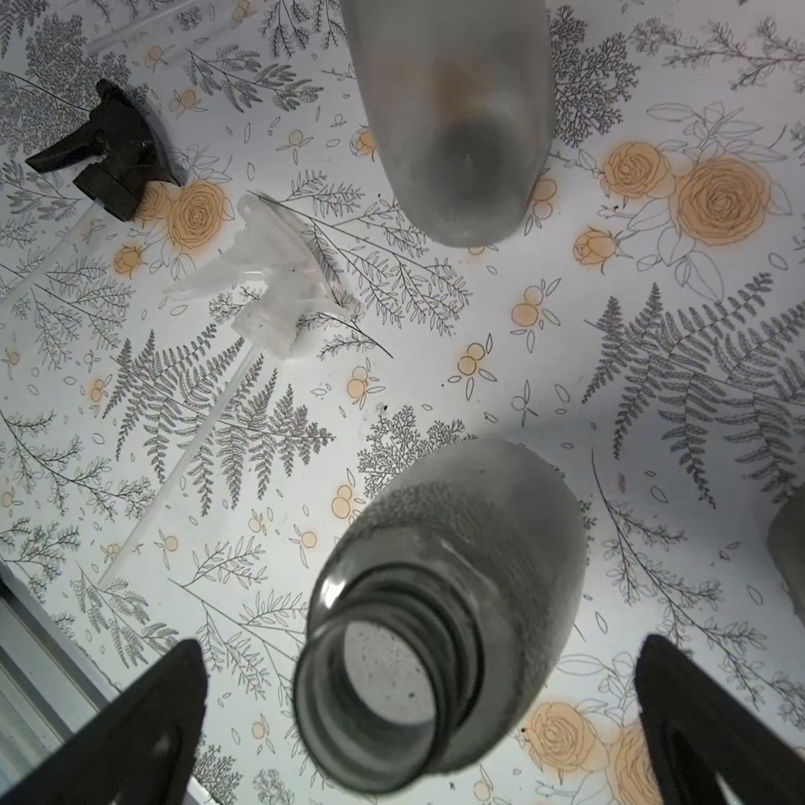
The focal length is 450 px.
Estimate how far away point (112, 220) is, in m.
0.301
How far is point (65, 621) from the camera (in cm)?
27.5
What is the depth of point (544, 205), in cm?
22.8
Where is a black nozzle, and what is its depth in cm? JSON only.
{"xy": [102, 157], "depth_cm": 30.2}
